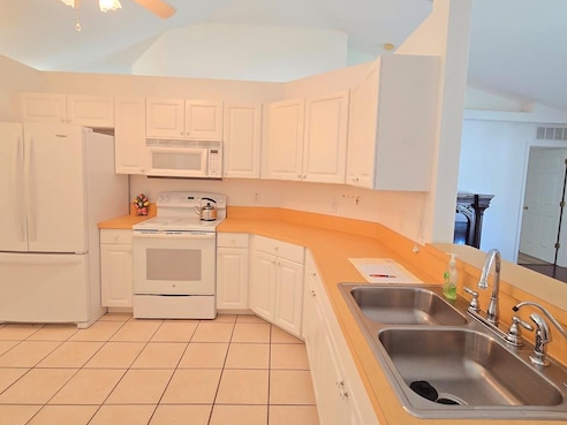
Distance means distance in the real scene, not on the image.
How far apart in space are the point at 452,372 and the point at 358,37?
446 cm

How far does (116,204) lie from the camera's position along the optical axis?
314 centimetres

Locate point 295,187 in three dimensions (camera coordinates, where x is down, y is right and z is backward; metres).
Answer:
(-0.30, 0.14, -3.30)

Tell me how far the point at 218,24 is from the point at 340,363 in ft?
15.4

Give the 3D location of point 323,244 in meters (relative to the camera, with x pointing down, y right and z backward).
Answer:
(0.25, 0.32, -2.42)

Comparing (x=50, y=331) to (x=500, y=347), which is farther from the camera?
(x=50, y=331)

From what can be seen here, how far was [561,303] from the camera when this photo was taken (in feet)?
3.49

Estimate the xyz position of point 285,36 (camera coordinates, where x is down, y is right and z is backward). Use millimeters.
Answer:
(-2700, 26, -4292)

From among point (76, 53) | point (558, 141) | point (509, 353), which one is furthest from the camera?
point (558, 141)

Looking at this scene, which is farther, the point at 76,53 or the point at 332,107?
the point at 76,53

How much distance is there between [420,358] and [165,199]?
2.91 meters

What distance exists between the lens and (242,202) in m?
3.45

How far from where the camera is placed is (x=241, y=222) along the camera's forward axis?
317 centimetres

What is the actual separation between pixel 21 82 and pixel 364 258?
12.4 feet

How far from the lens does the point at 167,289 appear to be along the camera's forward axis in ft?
9.45

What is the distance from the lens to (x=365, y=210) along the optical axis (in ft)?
8.97

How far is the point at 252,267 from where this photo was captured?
2912 mm

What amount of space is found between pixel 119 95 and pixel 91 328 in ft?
7.77

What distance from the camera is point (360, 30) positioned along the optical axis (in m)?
3.98

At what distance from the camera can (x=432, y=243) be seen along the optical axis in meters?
1.88

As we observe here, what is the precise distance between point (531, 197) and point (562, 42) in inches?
133

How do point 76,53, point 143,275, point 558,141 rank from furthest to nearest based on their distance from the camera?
point 558,141 > point 76,53 > point 143,275

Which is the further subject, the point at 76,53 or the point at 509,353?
the point at 76,53
